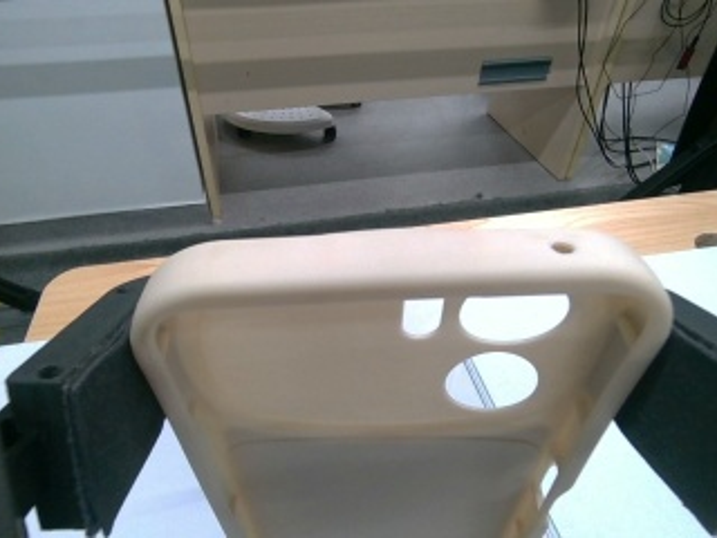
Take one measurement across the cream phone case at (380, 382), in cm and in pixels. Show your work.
True span: about 7.6 cm
Edge pixels: (149, 382), (635, 382)
Apparent span = 635 - 149 = 486 px
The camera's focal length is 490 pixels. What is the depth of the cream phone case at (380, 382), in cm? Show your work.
Depth = focal length * true span / apparent span = 490 * 7.6 / 486 = 7.7 cm
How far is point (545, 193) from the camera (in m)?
1.595
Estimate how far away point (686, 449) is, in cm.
7.1
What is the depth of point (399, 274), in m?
0.063
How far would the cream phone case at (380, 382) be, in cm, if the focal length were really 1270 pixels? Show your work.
Depth = focal length * true span / apparent span = 1270 * 7.6 / 486 = 19.9 cm
